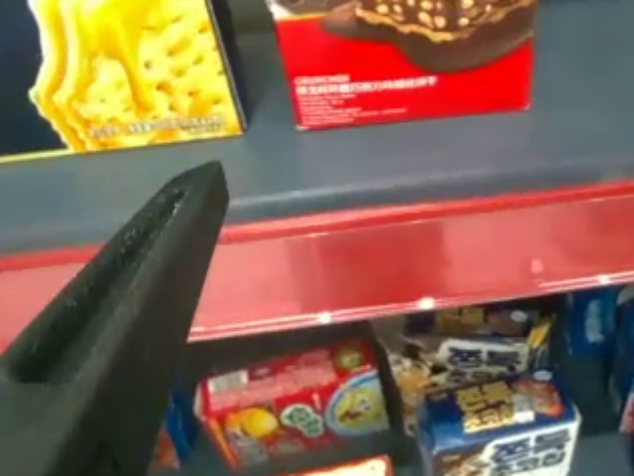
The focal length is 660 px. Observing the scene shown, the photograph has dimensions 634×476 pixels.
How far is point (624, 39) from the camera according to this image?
0.977 ft

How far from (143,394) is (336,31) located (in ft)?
0.583

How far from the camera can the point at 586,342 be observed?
0.626 meters

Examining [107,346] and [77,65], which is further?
[77,65]

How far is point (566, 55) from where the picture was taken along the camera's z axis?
0.293 m

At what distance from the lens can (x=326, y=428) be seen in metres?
0.622

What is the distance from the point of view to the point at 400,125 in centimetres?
26.9

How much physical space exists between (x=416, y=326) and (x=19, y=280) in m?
0.328

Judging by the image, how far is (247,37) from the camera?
0.333m

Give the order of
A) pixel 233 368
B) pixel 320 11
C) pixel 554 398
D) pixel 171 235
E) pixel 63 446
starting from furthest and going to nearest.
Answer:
pixel 233 368 > pixel 554 398 > pixel 320 11 > pixel 171 235 > pixel 63 446

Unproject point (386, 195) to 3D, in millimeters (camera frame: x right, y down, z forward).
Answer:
(27, -16, 247)

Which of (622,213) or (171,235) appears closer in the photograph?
(171,235)

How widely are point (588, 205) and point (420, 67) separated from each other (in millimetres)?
85

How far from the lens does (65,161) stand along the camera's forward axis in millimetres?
285

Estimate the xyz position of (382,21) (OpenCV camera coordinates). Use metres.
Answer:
(0.024, -0.079, 0.237)

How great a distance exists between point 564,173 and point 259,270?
4.84 inches

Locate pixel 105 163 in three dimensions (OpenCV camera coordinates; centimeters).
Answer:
(-8.3, -3.0, 28.0)

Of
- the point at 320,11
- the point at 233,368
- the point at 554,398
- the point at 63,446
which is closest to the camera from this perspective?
the point at 63,446

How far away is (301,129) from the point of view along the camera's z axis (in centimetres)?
27.6

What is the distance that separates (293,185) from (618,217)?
12.7 centimetres

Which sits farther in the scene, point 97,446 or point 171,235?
point 171,235

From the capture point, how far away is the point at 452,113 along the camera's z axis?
0.266 m

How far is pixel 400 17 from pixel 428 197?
67mm
